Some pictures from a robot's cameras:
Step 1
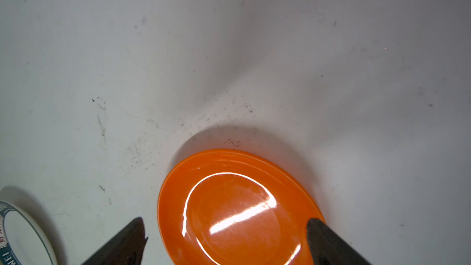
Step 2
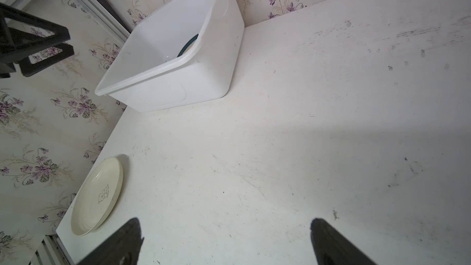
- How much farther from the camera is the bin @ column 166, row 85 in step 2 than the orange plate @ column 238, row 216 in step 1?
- 26.0 cm.
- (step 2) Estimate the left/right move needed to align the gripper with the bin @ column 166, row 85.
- 13.6 cm left.
